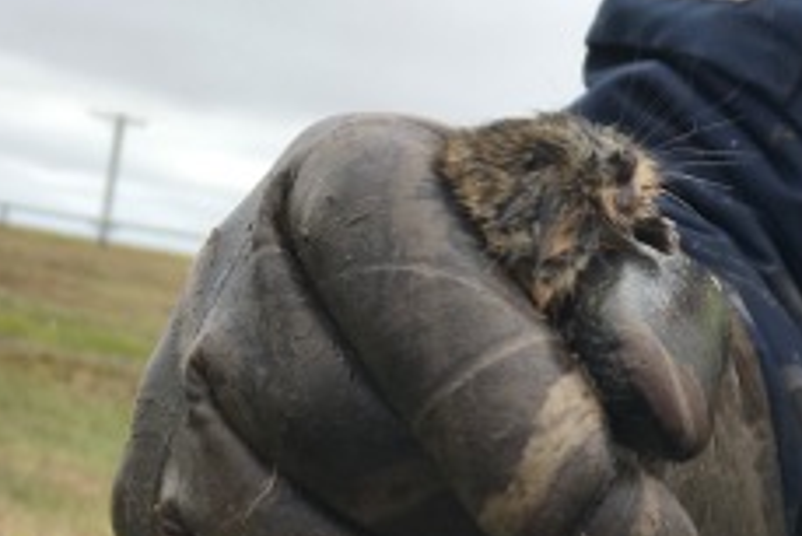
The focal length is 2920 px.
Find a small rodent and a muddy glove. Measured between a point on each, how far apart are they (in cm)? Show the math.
Small rodent: pixel (555, 197), depth ≈ 50.0 cm
Muddy glove: pixel (443, 474), depth ≈ 49.4 cm
Difference across the image ≈ 5.1 cm
Depth difference = 50.0 − 49.4 = 0.6 cm
Total distance = √(difference across the image² + depth difference²) = √(5.1² + 0.6²) = 5.1 cm
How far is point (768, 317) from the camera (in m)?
0.541
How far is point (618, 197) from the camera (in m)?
0.506
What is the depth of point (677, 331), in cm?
50.0
